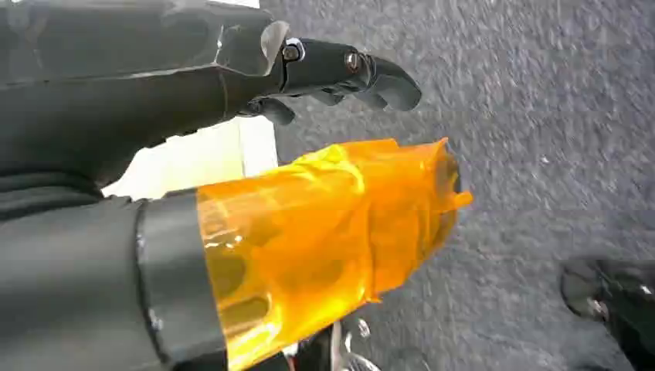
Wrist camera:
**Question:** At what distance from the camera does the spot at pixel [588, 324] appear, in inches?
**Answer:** approximately 19.5 in

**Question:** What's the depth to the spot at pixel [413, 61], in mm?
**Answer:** approximately 641 mm

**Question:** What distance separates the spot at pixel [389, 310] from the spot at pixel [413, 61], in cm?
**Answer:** approximately 54.9 cm

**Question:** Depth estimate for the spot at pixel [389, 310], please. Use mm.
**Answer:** approximately 773 mm

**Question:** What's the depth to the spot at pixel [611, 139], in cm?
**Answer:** approximately 44.9 cm

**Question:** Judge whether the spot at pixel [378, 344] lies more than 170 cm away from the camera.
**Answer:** no

